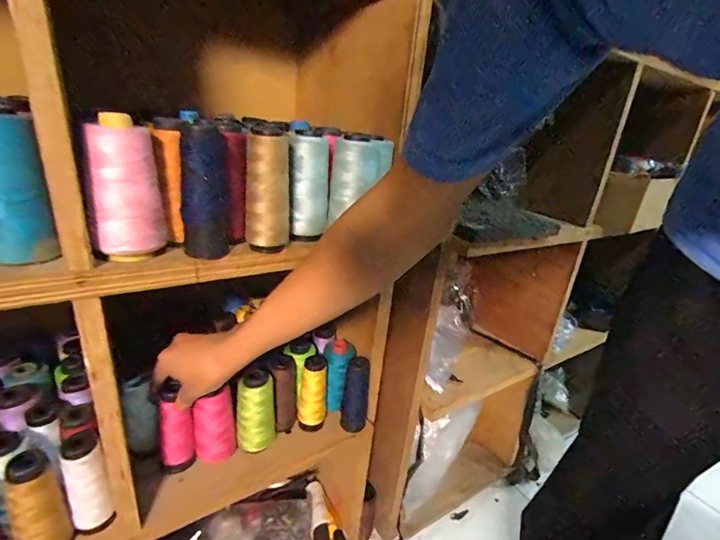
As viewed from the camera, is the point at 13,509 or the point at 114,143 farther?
the point at 13,509

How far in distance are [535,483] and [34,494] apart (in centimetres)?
99.7

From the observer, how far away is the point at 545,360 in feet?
2.699

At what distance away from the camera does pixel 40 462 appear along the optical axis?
0.366 m

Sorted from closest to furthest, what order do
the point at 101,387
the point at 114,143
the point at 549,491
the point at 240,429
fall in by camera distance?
the point at 114,143, the point at 101,387, the point at 240,429, the point at 549,491

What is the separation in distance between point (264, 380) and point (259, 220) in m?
0.242

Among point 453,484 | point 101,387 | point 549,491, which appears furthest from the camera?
point 453,484

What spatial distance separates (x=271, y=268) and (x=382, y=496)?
2.090ft

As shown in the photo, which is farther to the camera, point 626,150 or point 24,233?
point 626,150

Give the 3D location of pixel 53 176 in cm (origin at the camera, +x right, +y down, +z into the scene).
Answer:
(-26.6, -8.2, 33.1)

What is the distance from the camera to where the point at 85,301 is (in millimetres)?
310

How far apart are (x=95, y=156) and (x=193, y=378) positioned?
234 millimetres

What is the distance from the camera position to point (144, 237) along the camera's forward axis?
31.6cm

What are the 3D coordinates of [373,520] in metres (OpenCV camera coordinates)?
(0.028, 0.517, 0.786)

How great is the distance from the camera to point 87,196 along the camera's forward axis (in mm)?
289

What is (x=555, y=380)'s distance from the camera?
110.2cm

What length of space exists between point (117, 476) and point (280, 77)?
567mm

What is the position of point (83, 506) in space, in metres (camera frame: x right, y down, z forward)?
(-0.288, 0.246, 0.397)

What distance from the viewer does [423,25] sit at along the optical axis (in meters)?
0.417

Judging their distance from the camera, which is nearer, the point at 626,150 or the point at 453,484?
the point at 626,150

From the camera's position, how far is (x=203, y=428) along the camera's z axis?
1.574 feet

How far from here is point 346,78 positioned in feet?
1.668

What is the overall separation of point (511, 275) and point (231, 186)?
2.139ft
